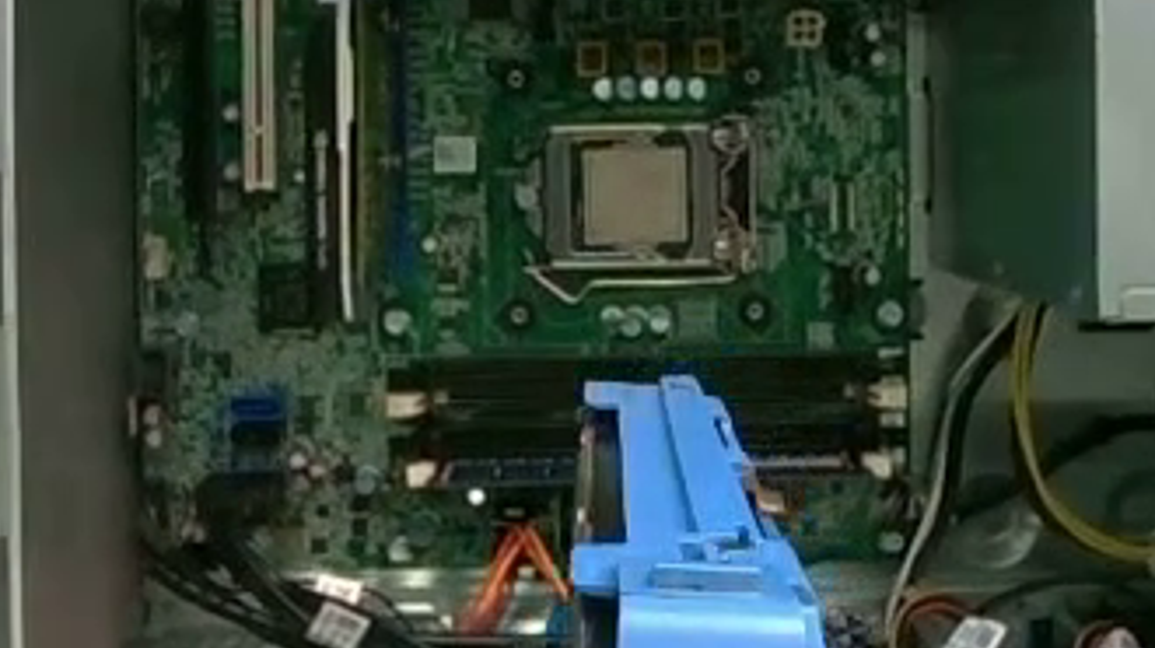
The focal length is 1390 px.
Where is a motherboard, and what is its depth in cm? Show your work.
Position in the image: (505, 127)
Endpoints: (141, 183), (908, 183)
Apparent span = 908 - 141 = 767 px
True span ≈ 24.2 cm
Depth = focal length · true span / apparent span = 1390 · 24.2 / 767 = 43.9 cm
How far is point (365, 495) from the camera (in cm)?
43.3
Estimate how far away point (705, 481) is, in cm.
17.9
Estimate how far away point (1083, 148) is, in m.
0.310
